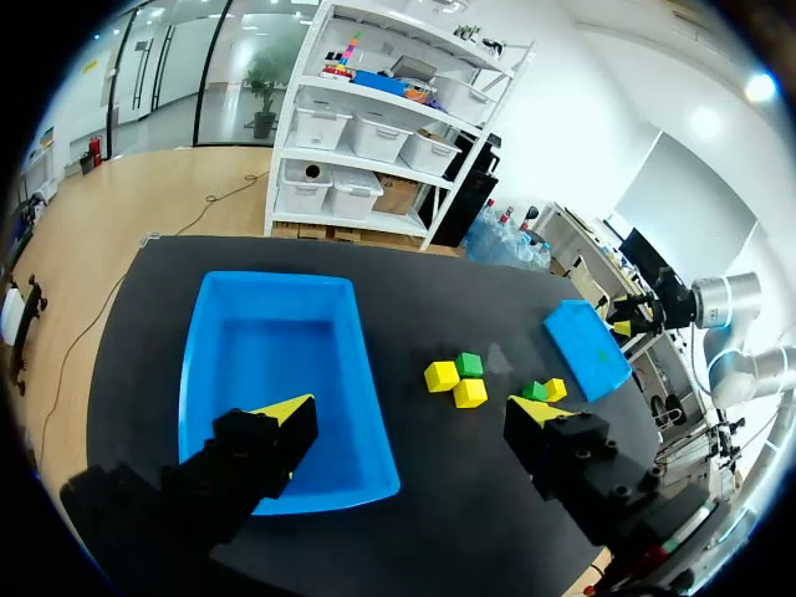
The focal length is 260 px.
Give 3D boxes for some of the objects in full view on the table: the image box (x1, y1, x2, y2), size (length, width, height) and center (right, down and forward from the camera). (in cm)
- yellow cube: [454, 378, 488, 408]; [3.5, 2.9, 3.0]; [9.0, 12.7, 31.6] cm
- yellow cube: [424, 361, 459, 393]; [3.5, 3.1, 2.9]; [5.2, 10.2, 32.1] cm

